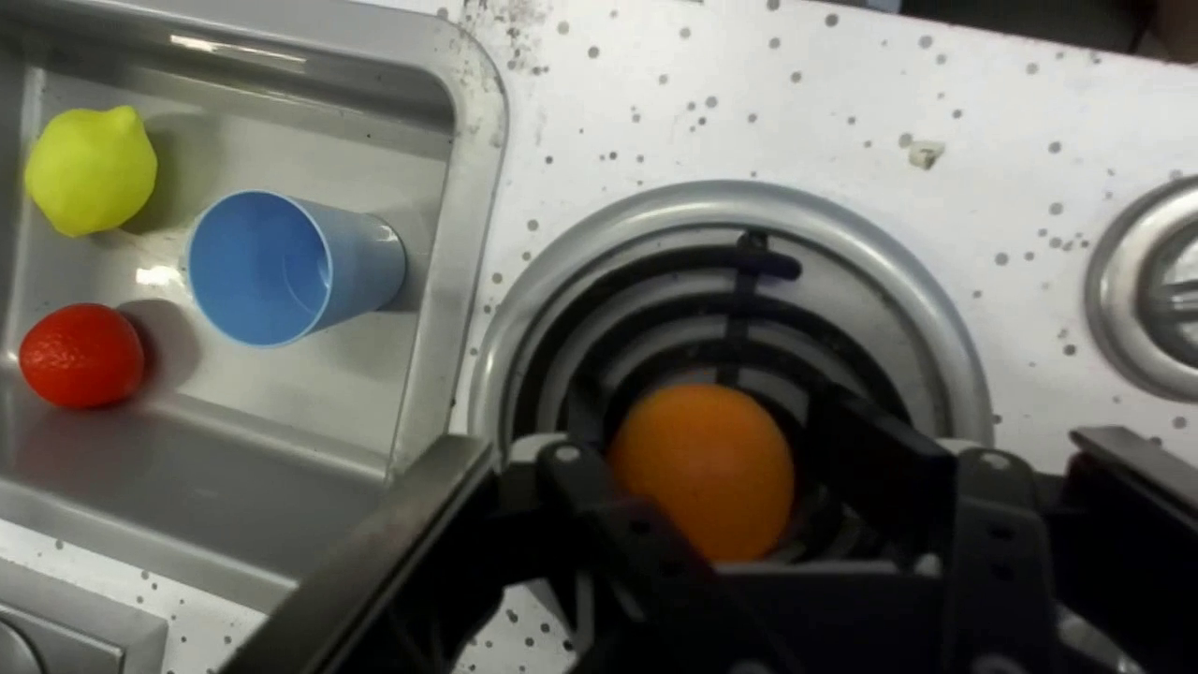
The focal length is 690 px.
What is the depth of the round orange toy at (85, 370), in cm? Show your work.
Physical size ≈ 4.1 cm
Edge pixels: (64, 307), (97, 406)
Size in the image = √((97 − 64)² + (406 − 307)²) = 104 px
Distance from the camera = focal length × physical size / size in the image = 690 × 4.1 / 104 = 27.2 cm
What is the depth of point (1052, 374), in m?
0.175
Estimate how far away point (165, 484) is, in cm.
25.7
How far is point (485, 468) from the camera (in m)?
0.115
